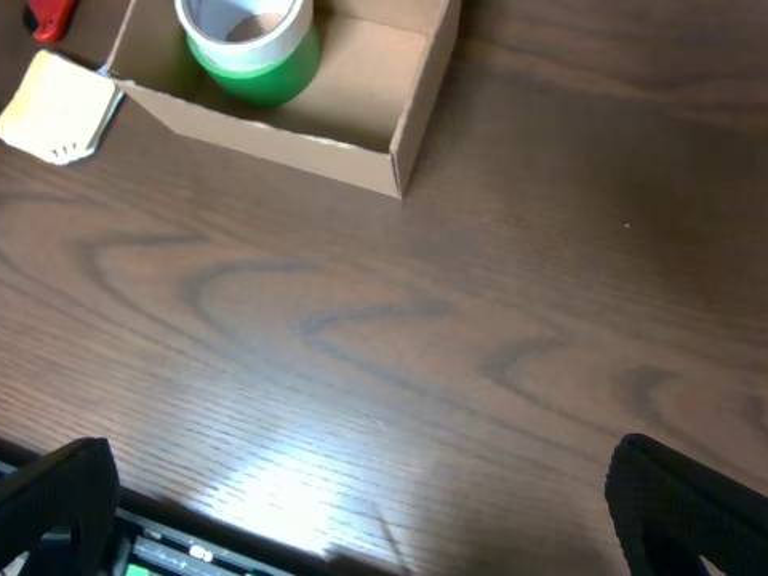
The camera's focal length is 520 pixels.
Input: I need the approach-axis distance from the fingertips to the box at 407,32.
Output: approx. 375 mm
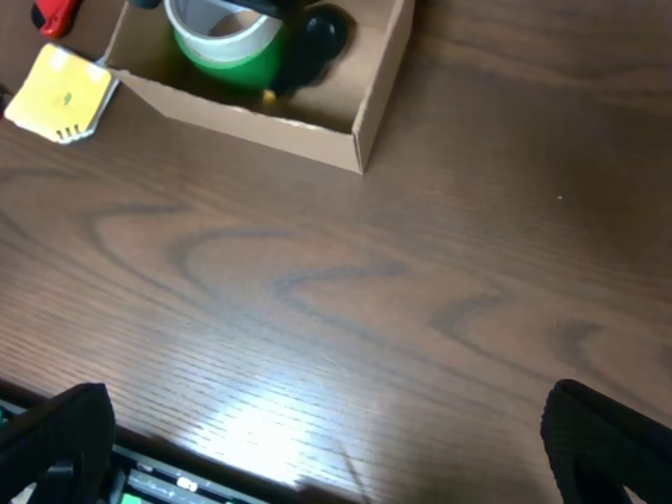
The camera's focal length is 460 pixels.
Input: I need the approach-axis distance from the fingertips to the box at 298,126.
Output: approx. 237 mm
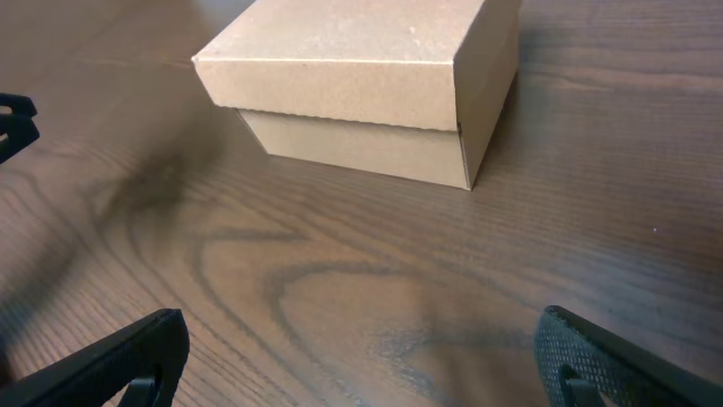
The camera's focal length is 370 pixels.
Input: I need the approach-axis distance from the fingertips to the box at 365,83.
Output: approx. 139 mm
